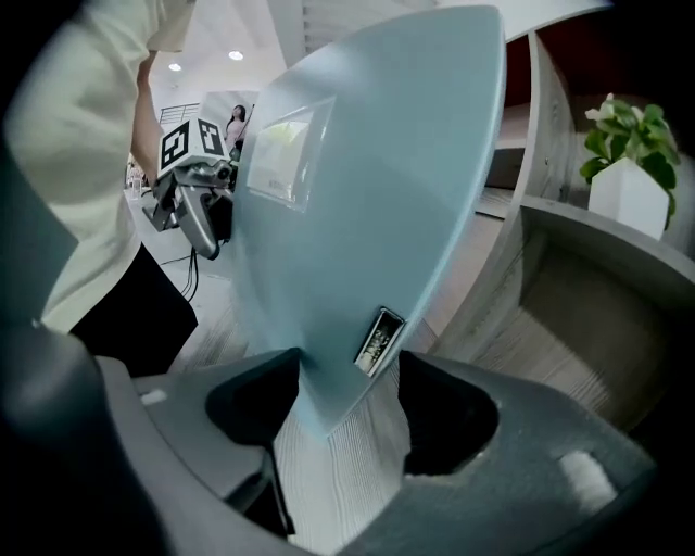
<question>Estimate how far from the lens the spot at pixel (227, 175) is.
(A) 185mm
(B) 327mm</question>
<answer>(A) 185mm</answer>
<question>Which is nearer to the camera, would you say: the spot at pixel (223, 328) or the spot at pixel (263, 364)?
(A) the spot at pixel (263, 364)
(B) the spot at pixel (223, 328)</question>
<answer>(A) the spot at pixel (263, 364)</answer>
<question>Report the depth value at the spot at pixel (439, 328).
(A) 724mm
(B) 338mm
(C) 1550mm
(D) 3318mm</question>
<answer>(B) 338mm</answer>
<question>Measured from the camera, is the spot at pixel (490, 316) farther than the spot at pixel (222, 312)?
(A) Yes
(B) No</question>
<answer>(B) No</answer>
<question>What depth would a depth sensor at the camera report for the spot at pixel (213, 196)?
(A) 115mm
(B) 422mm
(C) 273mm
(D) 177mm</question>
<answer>(D) 177mm</answer>
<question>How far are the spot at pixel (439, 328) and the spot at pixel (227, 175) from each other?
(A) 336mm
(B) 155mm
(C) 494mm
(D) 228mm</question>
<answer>(C) 494mm</answer>
